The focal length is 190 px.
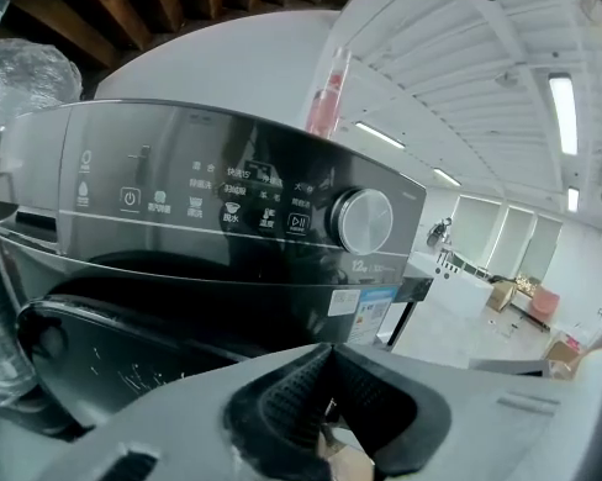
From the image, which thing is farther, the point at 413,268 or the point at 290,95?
the point at 290,95

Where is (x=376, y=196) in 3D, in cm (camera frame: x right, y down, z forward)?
(6.9, -4.1, 16.0)

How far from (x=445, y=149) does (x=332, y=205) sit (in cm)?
451.7

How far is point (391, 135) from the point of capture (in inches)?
138.00

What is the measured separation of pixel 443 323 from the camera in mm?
1891

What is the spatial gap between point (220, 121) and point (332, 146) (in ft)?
0.300

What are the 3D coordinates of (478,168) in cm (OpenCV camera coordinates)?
(386.3, -172.2, 293.2)

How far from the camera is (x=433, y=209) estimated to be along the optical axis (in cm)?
489.6

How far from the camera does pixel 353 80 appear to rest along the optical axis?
7.289 ft

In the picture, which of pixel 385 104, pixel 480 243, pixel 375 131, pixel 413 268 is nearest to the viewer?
pixel 413 268

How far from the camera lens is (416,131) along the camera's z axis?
292.1 centimetres

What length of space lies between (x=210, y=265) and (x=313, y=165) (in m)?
0.118

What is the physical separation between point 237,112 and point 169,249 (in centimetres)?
11.6

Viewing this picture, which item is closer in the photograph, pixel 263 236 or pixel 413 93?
pixel 263 236

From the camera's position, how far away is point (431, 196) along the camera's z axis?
197.48 inches

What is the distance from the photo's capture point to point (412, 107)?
2281 millimetres

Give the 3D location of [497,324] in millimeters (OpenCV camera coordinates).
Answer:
(3286, 1422, 1922)

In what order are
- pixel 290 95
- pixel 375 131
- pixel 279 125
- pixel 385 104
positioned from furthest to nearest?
pixel 375 131 → pixel 385 104 → pixel 290 95 → pixel 279 125

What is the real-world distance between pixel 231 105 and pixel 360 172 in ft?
5.039

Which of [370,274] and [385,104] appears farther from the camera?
[385,104]

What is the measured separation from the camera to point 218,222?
0.142 meters

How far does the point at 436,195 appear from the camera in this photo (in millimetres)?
4863

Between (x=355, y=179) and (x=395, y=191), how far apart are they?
5.5 cm
